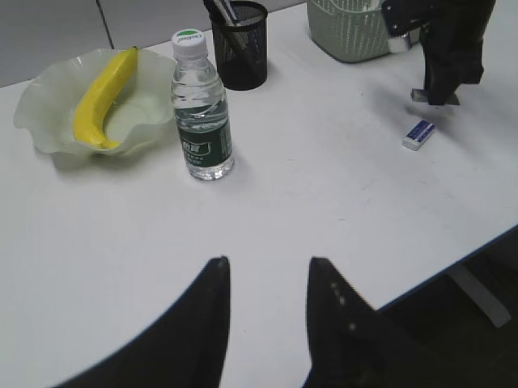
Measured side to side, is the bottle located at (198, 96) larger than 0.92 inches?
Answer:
Yep.
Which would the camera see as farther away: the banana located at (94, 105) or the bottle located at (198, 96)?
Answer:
banana
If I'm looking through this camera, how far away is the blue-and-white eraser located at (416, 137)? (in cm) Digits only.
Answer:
50.5
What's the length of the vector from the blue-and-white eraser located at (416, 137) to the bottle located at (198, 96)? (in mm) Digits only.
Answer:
282
